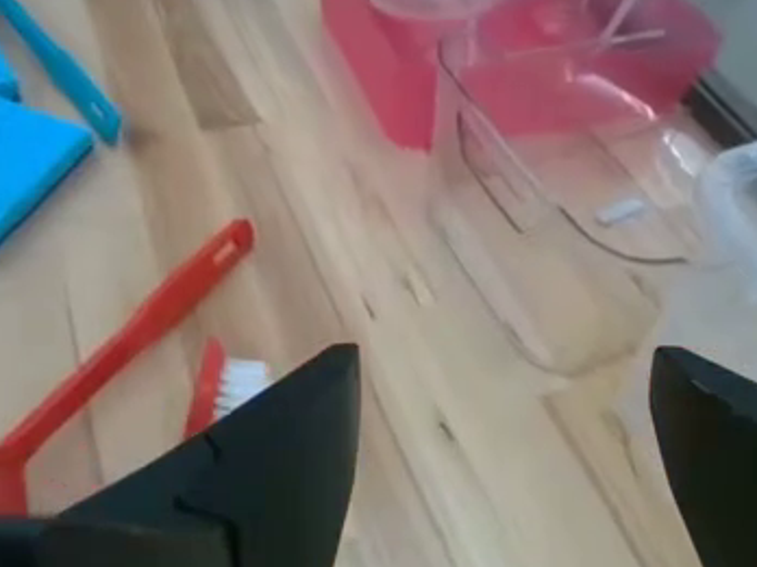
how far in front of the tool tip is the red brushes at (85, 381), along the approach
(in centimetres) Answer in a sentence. Moving straight along its axis, the tool tip reaches the level of the red brushes at (85, 381) after 17.0 cm.
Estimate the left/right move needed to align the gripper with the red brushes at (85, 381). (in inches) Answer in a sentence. The horizontal offset in the image from the tool tip to the red brushes at (85, 381) is 6.5 in left.
